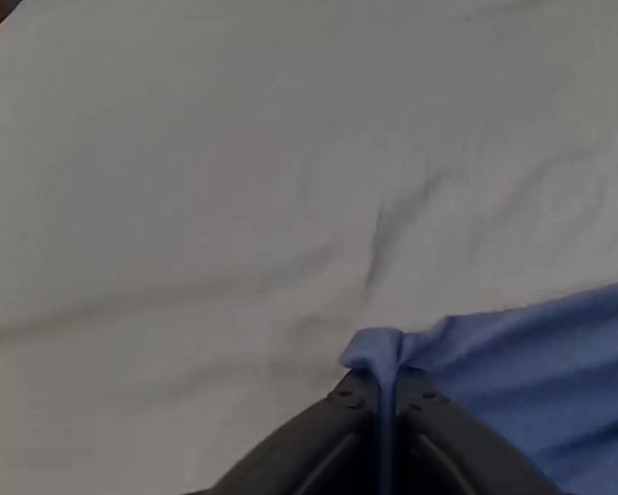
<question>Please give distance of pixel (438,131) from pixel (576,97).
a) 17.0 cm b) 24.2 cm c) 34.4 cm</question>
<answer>a</answer>
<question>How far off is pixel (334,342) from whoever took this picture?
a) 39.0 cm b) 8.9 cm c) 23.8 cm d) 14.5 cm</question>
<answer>c</answer>
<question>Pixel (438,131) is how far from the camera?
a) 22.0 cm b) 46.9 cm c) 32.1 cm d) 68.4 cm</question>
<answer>c</answer>
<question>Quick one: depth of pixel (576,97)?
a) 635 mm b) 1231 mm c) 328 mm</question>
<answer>c</answer>
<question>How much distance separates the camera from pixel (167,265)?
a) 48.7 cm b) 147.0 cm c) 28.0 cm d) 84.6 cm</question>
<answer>c</answer>
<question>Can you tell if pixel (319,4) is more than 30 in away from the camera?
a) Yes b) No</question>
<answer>b</answer>
